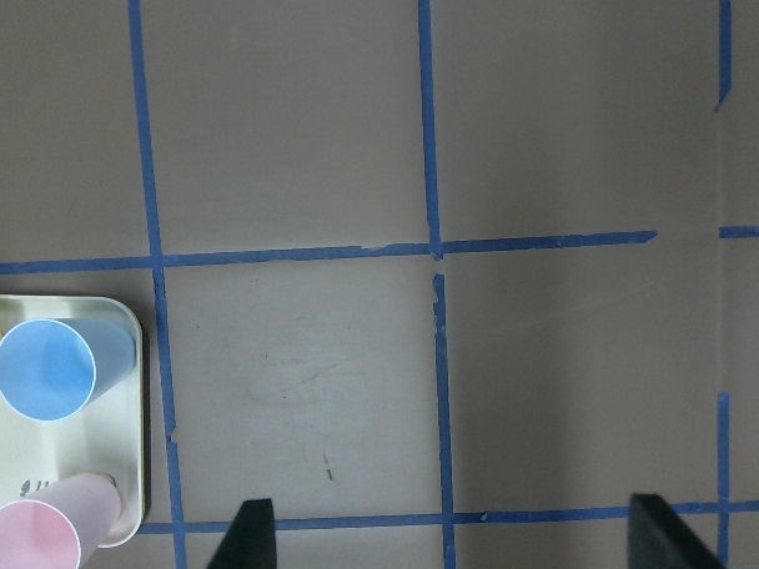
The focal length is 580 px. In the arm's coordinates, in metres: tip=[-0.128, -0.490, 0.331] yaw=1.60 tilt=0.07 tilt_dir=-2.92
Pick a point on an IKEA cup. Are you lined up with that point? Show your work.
IKEA cup: pixel (59, 362)
Spot straight below the gripper: (426, 350)
Gap right in the image ≈ -0.304 m
Gap up in the image ≈ 0.000 m
Image right, in the arm's axes = (cos(yaw), sin(yaw)) = (cos(1.60), sin(1.60)) = (-0.029, 1.000)
Image up, in the arm's axes = (-sin(yaw), cos(yaw)) = (-1.000, -0.029)
Move = gap right × image right + gap up × image up = -0.304 × (-0.029, 1.000) + 0.000 × (-1.000, -0.029) = (0.009, -0.304) m
New position = tip + move = (-0.128, -0.490) + (0.009, -0.304) = (-0.119, -0.794) m
Distance to move = √(0.009² + (-0.304)²) = 0.304 m
Lined up (within 0.02 m)? 0.304 ≥ 0.02, so no
